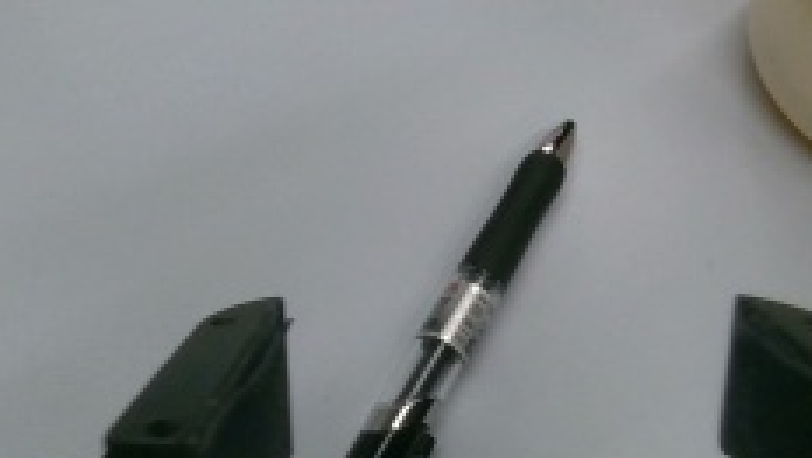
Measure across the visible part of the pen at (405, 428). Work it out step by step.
Actual size ≈ 1.4 cm
Opposite edges: (371, 409), (432, 444)
Apparent size = sqrt((432 - 371)^2 + (444 - 409)^2) = 70 px
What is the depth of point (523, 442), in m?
0.16
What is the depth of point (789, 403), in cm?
8.5
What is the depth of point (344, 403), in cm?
15.7
